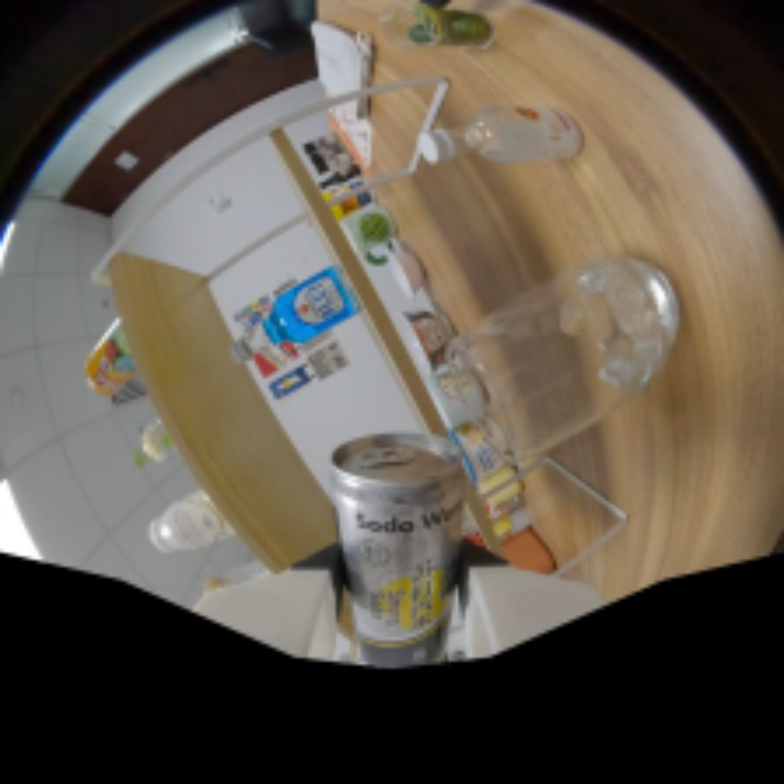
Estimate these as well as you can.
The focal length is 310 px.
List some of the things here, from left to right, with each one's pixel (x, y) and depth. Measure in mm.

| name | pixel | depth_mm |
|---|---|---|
| white bottle | [190, 523] | 210 |
| blue detergent pouch | [320, 302] | 188 |
| clear glass with ice | [561, 355] | 99 |

